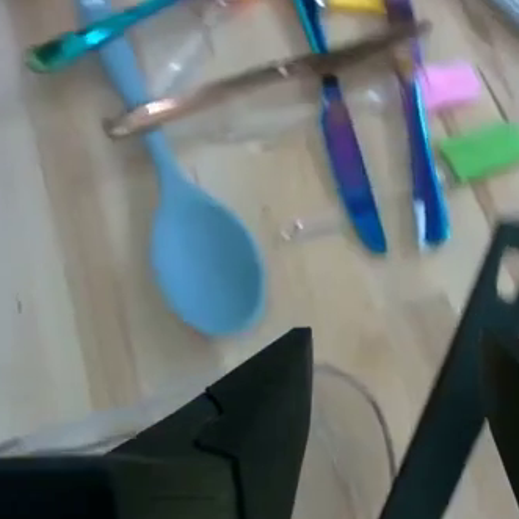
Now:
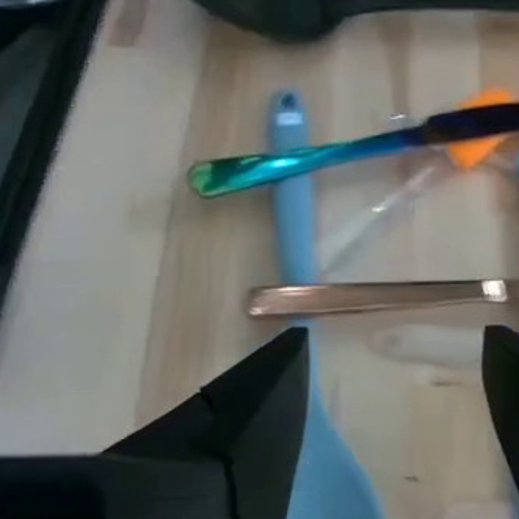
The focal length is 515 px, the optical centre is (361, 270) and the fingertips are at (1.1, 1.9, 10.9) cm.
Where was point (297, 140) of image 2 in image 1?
[103, 13]
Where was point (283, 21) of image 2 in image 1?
out of view
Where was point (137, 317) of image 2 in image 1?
[30, 173]
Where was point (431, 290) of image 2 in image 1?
[241, 84]
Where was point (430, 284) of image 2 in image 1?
[239, 81]
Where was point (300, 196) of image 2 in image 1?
[122, 54]
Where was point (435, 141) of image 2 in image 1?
out of view
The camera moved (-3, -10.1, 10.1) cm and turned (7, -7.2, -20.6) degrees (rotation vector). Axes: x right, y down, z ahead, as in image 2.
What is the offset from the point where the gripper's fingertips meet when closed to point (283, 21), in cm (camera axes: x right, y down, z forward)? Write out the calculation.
In image 1: out of view, so can't triangulate
Depth by eye ≈ 29.5 cm
Right of the camera ≈ -4.6 cm
Down from the camera ≈ -14.4 cm
From the fingertips = (right, down, depth) - fingertips = (-4.6, -14.4, 29.5) - (1.1, 1.9, 10.9) = (-5.7, -16.3, 18.6) cm
Would the fingertips close on that exact spot? no
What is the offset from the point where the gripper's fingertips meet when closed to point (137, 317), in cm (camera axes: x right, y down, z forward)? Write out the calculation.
In image 1: (30, 173)
Lens distortion: small
Corrected for the turn = (30, 173) rotated by (-7, 7.2, 20.6) degrees = (159, 151)
Disparity in y = 151 - 317 = -166 px
Pixels from centre = 151 - 270 = -119 px
Depth = (focal length · move down - pixels from centre · move ahead) / disparity = (515 · (-10.1) - (-119) · 10.1) / (-166) = (-5201.5 - (-1201.9)) / (-166) = -3999.6 / (-166) = 24.1 cm
Right of the camera = (x - centre x) · depth / focal length = (137 - 361) · 24.1 / 515 = -10.5 cm
Down from the camera = (y - centre y) · depth / focal length = (317 - 270) · 24.1 / 515 = 2.2 cm
From the fingertips = (right, down, depth) - fingertips = (-10.5, 2.2, 24.1) - (1.1, 1.9, 10.9) = (-11.6, 0.3, 13.2) cm
Would the fingertips close on that exact spot? no
